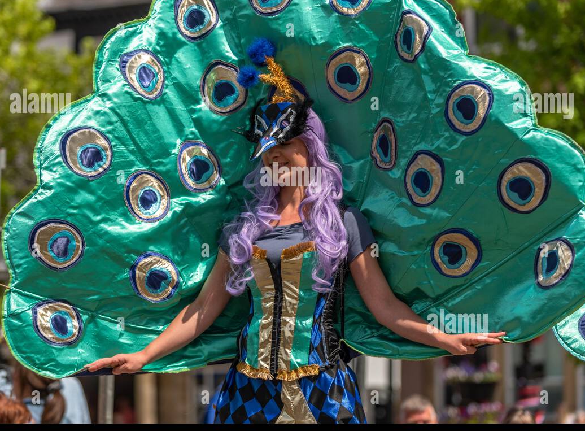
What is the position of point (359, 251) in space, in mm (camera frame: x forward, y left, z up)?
(7267, -245, -131)

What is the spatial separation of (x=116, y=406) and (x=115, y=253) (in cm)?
2676

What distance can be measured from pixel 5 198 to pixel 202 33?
67.2 feet

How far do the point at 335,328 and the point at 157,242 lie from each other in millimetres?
769

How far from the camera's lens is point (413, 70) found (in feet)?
23.7

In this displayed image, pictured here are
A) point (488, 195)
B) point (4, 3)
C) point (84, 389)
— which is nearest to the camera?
point (488, 195)

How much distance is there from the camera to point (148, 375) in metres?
33.3

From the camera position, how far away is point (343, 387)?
7.15 metres

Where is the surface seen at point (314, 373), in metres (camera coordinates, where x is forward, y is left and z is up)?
(7.06, -0.08, -0.56)

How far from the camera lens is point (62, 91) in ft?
92.6

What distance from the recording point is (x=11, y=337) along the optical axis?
24.2 feet

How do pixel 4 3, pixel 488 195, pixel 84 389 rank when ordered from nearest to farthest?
1. pixel 488 195
2. pixel 4 3
3. pixel 84 389

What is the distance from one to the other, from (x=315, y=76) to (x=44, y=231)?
117cm

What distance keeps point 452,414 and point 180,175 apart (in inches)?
725

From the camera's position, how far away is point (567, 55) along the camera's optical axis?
18.7m

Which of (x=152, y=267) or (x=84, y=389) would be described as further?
(x=84, y=389)

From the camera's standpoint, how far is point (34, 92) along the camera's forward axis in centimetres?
2703

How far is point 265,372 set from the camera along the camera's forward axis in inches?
279

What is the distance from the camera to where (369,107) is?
747cm

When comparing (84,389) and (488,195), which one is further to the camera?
(84,389)

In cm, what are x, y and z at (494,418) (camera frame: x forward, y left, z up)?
(2521, -254, -255)

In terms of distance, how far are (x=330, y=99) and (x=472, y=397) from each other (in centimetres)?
2054

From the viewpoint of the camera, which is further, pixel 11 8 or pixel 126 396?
pixel 126 396
